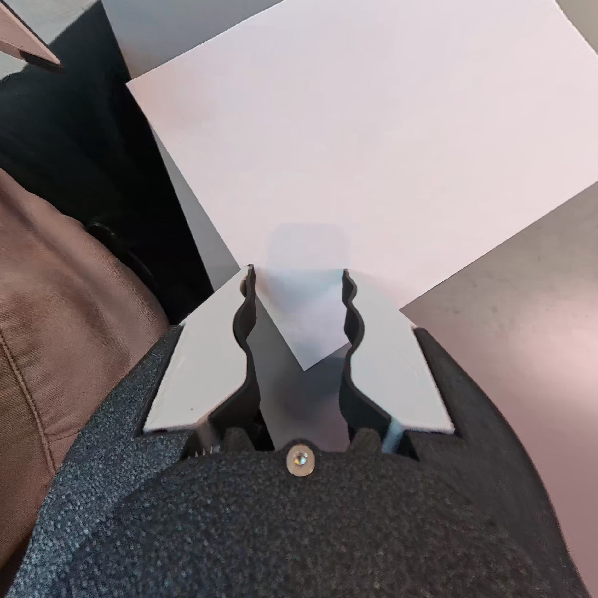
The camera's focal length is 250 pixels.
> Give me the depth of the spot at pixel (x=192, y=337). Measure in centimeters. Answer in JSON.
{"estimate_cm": 8.8}
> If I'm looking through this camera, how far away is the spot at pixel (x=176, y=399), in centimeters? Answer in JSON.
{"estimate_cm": 6.8}
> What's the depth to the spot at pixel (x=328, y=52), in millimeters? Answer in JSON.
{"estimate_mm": 170}
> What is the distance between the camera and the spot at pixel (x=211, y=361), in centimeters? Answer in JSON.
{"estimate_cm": 7.9}
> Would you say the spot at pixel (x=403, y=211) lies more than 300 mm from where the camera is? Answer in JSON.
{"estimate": false}
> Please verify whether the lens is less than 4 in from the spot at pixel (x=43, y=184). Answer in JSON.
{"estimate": false}
